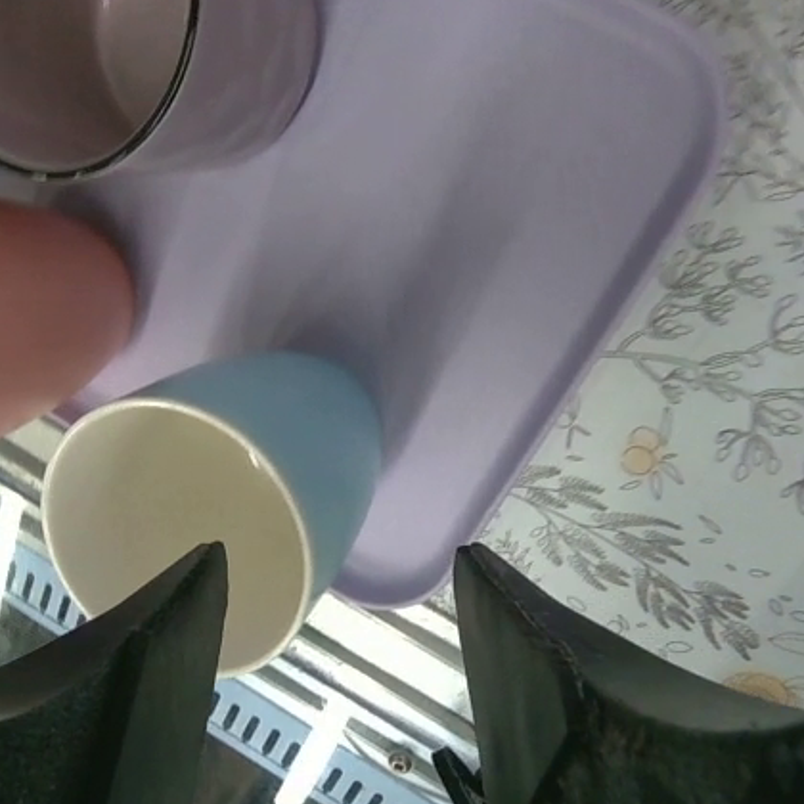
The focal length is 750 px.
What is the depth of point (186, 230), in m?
0.279
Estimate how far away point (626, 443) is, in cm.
25.7
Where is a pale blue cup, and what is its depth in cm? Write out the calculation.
Location: (134, 462)
Opposite edges: (71, 427), (347, 551)
Apparent span = √((347 − 71)² + (551 − 427)²) = 303 px
True span ≈ 8.0 cm
Distance from the camera = focal length × true span / apparent span = 750 × 8.0 / 303 = 19.8 cm
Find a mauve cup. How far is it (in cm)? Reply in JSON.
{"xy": [44, 85], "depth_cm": 22.6}
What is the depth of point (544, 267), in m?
0.243
